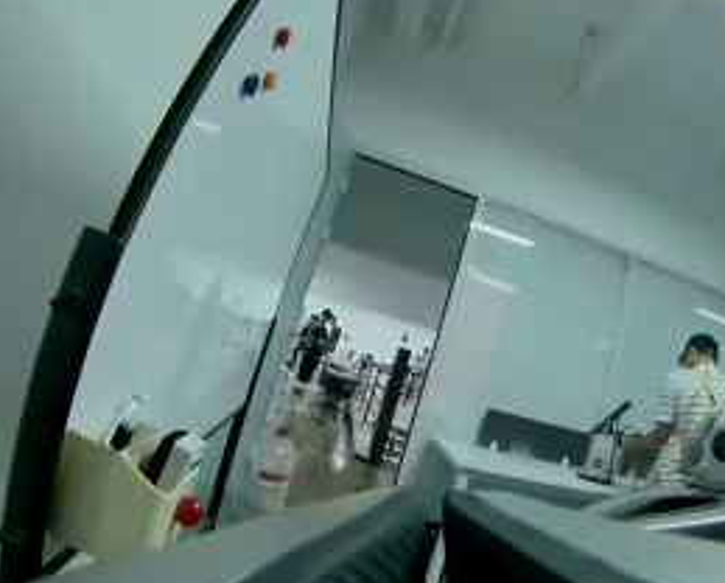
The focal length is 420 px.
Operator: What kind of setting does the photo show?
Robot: It shows an indoor room like an office or lab, with a doorway into another room.
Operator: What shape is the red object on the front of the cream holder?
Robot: Round, like a ball
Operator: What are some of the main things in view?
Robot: A whiteboard with magnets, a cream holder, a clear bottle, a doorway, glass panels and a person in a striped shirt are in view.
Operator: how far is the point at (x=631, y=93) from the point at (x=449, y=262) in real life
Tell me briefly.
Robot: Roughly 191 cm.
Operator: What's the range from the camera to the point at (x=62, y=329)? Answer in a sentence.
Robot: The depth is 30 cm.
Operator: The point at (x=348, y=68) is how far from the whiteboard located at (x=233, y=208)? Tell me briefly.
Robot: About 245 cm.
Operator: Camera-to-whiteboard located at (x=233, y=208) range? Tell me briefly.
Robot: Roughly 62 cm from the viewpoint.
